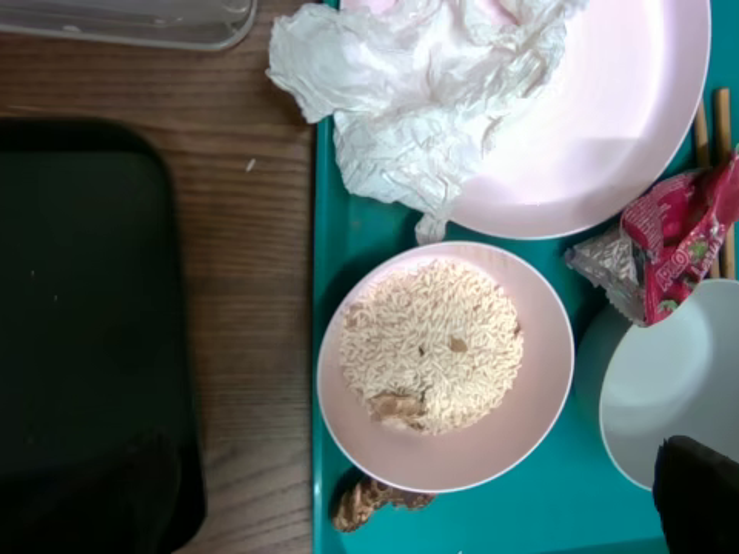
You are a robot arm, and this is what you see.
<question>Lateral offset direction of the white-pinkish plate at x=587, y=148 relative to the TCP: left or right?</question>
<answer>Right.</answer>
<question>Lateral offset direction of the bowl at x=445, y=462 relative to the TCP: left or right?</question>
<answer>Right.</answer>
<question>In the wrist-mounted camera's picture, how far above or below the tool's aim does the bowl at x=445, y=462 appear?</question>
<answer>119 millimetres down.</answer>
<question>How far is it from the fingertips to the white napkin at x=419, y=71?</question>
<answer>184 millimetres.</answer>
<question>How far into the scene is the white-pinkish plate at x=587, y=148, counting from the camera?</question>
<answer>264 millimetres.</answer>
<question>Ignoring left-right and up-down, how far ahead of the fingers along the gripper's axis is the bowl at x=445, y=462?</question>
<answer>112 millimetres.</answer>
